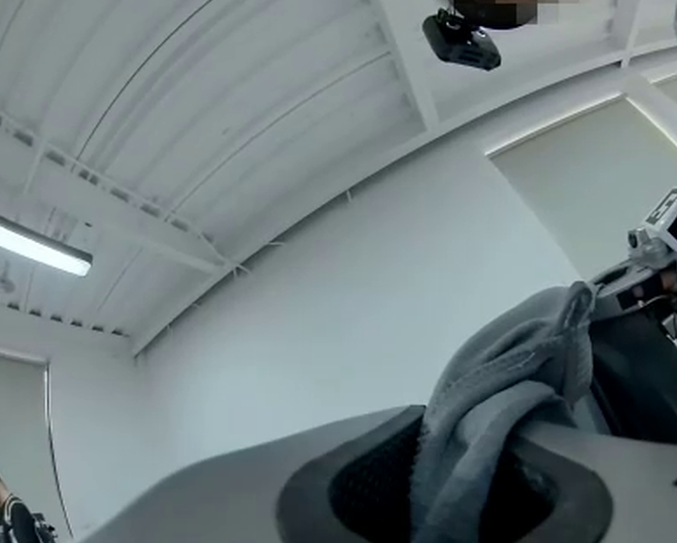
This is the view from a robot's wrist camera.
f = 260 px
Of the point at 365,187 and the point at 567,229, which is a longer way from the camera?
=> the point at 365,187
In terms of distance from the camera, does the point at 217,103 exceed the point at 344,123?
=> no
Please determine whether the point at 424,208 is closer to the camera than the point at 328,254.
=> yes
